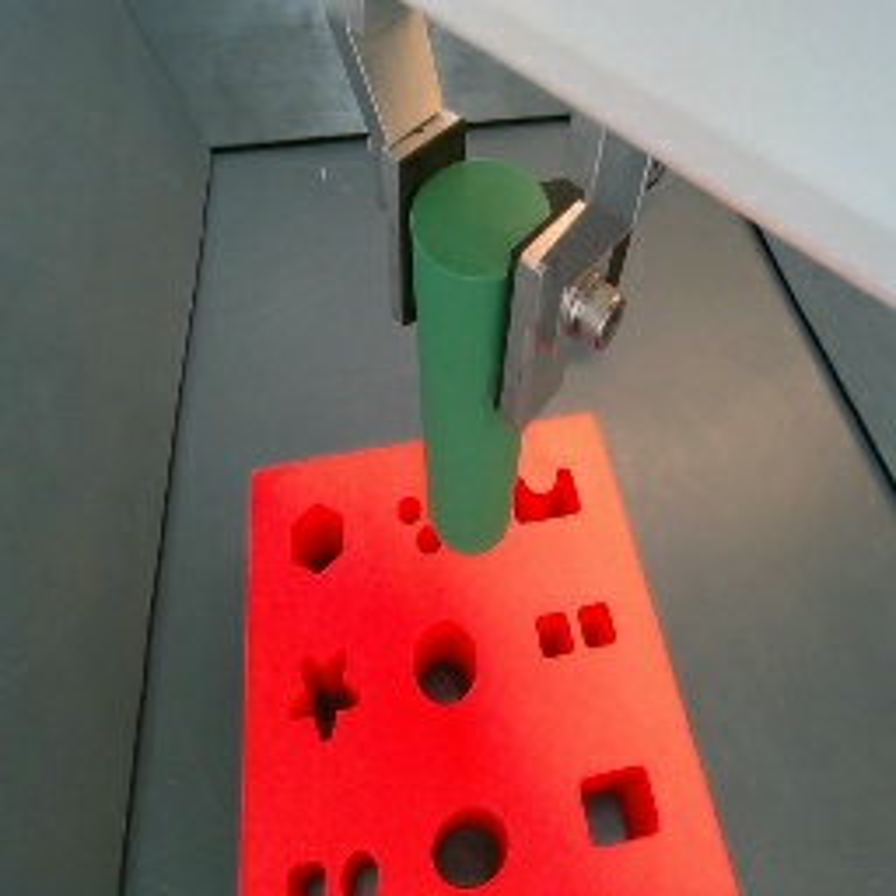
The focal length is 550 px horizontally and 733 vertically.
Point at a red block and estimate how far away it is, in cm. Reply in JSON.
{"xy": [565, 757], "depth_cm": 27.8}
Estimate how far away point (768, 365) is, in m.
0.460
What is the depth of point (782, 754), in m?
0.327
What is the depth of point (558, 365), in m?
0.135
